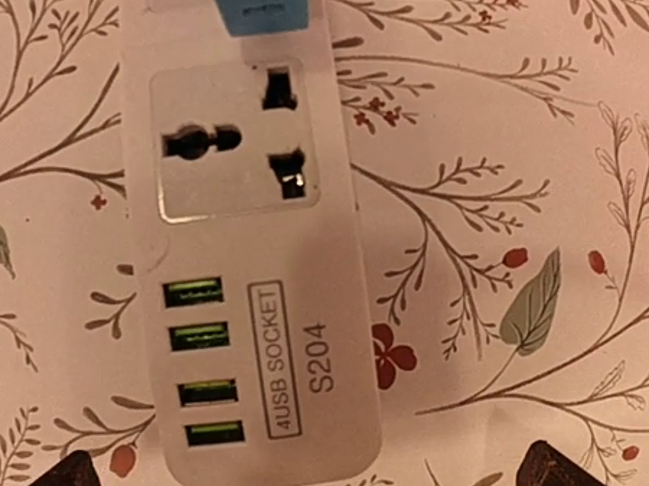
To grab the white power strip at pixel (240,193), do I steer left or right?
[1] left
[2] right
1
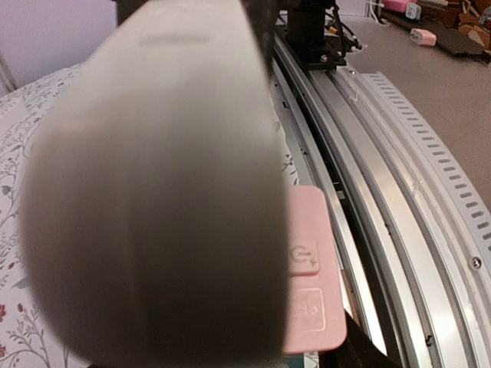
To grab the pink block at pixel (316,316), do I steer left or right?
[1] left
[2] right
2
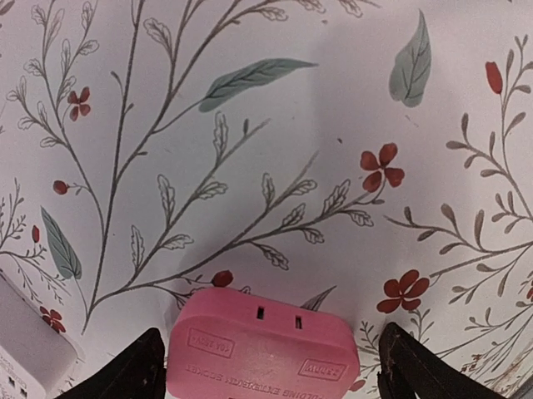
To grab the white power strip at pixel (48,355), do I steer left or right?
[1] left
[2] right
1
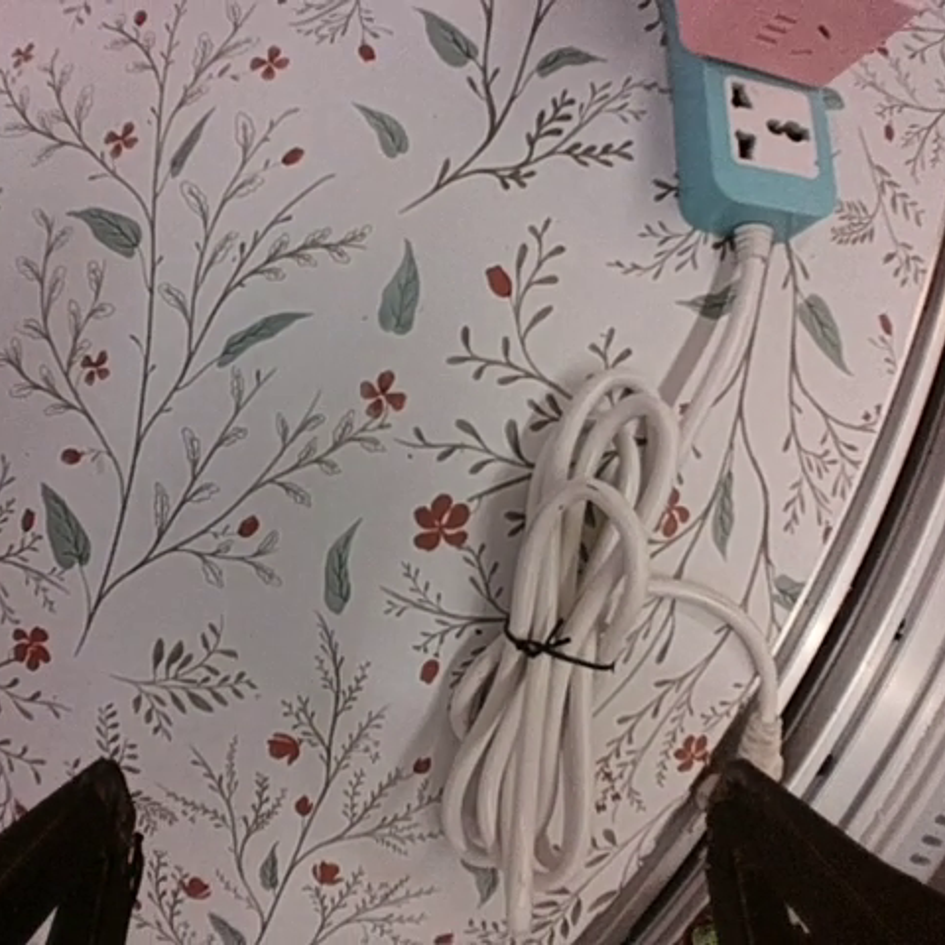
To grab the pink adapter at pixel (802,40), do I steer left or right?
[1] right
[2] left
1
